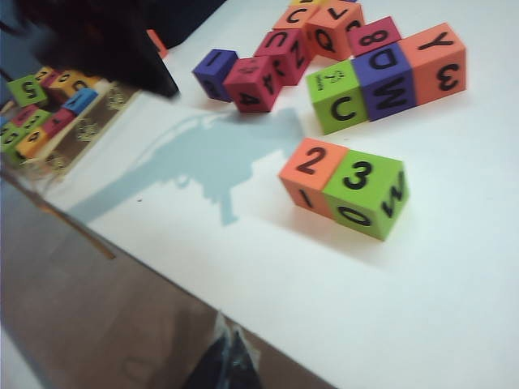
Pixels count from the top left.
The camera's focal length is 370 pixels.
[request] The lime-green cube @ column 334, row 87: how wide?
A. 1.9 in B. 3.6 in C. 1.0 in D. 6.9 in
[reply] A.
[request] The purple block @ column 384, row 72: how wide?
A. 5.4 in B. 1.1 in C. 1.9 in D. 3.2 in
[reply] C.
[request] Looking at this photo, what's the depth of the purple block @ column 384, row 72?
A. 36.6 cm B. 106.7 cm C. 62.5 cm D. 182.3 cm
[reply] A.
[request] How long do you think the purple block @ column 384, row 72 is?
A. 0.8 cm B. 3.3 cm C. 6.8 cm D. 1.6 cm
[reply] C.
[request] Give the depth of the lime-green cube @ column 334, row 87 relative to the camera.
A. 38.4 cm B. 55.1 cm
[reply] A.
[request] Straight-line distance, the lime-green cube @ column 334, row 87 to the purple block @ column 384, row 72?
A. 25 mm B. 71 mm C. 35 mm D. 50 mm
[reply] D.
